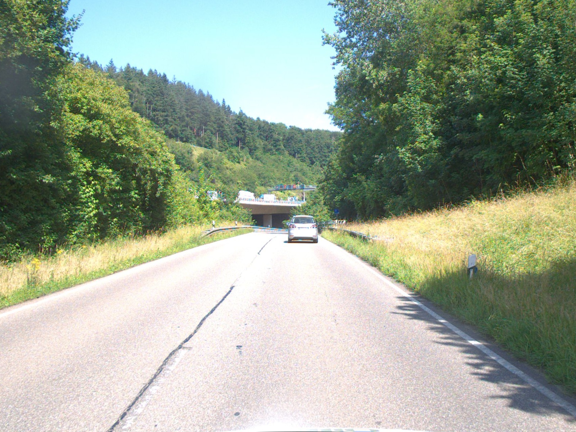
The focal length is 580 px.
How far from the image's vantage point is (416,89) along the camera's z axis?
3708 centimetres

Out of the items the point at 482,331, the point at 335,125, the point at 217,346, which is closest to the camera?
the point at 217,346

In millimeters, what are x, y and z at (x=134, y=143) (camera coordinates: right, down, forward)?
(-5684, -2556, 21690)

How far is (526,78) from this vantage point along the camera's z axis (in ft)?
90.5

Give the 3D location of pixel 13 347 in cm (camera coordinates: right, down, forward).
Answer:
(-318, 144, 681)

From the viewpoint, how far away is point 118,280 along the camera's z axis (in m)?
13.5

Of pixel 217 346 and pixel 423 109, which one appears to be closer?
pixel 217 346

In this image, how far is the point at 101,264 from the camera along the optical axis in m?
15.9

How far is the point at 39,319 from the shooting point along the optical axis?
8571 mm

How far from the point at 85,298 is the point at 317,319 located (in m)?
4.71

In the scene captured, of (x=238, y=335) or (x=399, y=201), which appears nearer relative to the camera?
(x=238, y=335)

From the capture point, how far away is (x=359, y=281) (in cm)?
1359

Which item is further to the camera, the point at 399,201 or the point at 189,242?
the point at 399,201

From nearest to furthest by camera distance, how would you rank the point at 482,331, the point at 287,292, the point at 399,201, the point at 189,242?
the point at 482,331
the point at 287,292
the point at 189,242
the point at 399,201

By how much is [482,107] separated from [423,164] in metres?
6.35

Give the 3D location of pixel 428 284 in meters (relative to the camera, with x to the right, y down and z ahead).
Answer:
(2.74, 1.27, 11.25)

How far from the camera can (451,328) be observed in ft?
26.3

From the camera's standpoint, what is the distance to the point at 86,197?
19.3 m

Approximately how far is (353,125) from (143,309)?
61719 mm

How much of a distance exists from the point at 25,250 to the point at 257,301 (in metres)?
8.60

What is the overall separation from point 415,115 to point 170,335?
31.3m

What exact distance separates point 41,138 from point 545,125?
2077cm

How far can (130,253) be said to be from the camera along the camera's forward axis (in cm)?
1847
